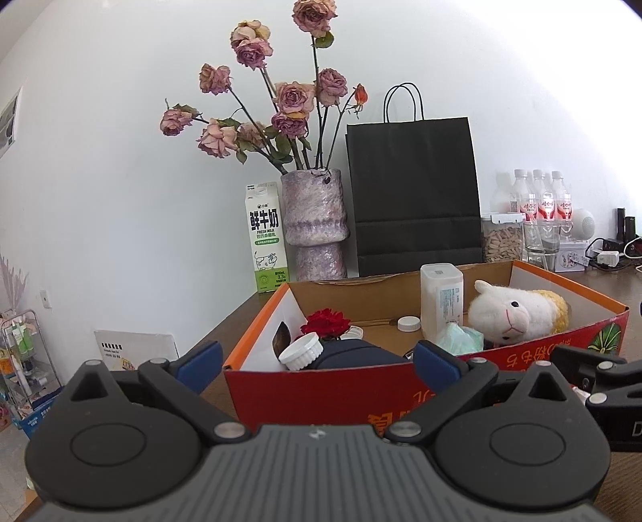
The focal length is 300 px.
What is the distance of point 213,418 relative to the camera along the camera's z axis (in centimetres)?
6.3

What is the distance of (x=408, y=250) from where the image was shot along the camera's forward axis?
0.570 m

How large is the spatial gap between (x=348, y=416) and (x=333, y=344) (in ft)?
0.374

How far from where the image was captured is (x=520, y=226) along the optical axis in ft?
1.710

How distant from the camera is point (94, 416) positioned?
5.1 cm

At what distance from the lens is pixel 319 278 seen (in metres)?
0.609

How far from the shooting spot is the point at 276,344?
0.273 meters

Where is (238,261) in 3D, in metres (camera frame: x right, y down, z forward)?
(-0.206, -0.019, 0.751)

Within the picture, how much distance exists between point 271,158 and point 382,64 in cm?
37.2

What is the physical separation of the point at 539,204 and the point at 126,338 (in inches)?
51.23

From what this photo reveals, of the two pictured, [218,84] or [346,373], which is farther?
[218,84]

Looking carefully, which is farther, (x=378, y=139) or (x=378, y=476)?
(x=378, y=139)

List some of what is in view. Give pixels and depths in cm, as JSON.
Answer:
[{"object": "ribbed white lid", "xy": [301, 352], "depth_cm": 25.1}, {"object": "red rose", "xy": [326, 323], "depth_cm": 31.0}, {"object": "white plastic bottle", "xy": [441, 299], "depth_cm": 29.4}, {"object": "crumpled green tissue", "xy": [460, 339], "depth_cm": 20.5}, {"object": "small white cap", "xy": [408, 322], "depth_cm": 37.0}, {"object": "dark blue pouch", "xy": [357, 355], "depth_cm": 23.6}]

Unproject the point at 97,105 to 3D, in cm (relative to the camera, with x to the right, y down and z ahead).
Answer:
(-78.0, -57.6, 72.3)

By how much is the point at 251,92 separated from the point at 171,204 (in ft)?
1.217

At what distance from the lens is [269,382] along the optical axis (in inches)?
6.74

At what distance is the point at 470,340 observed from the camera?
203mm

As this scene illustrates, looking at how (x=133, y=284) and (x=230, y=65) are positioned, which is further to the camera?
(x=133, y=284)
